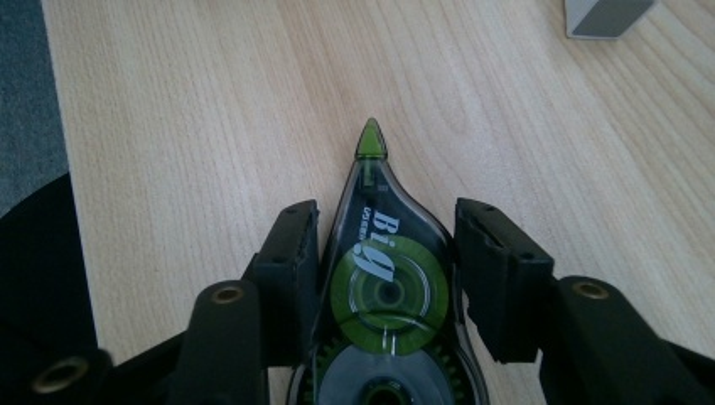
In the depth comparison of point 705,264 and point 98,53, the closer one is point 705,264.
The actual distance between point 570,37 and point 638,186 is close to 0.057 m.
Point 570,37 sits 0.129 m from the camera.
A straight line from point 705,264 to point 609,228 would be 0.029 m long.
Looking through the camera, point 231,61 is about 0.128 m away.
